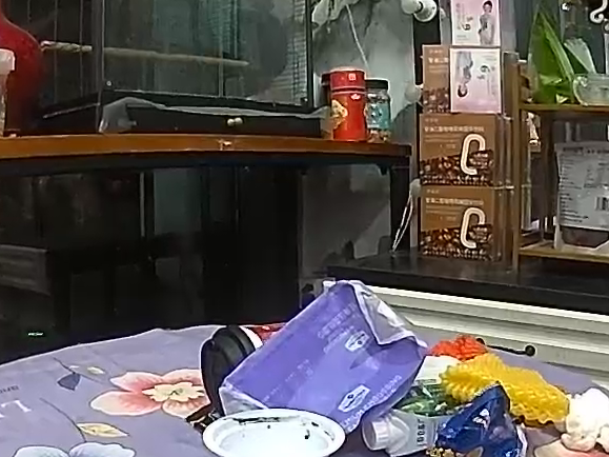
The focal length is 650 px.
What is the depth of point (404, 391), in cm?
48.2
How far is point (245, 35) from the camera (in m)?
1.474
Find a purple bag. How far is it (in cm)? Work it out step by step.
Location: (323, 358)
Endpoints: (280, 327), (361, 420)
Size in pixels = sqrt((361 - 280)**2 + (420 - 327)**2) = 123 px
Actual size ~ 9.9 cm
Depth = focal length * actual size / size in pixels = 650 * 9.9 / 123 = 52.3 cm
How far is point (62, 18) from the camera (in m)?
0.999
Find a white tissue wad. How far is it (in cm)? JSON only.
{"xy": [599, 421], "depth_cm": 49.2}
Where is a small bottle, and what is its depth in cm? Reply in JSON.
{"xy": [397, 430], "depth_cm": 48.5}
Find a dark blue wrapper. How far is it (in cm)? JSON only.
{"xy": [472, 442], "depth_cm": 39.5}
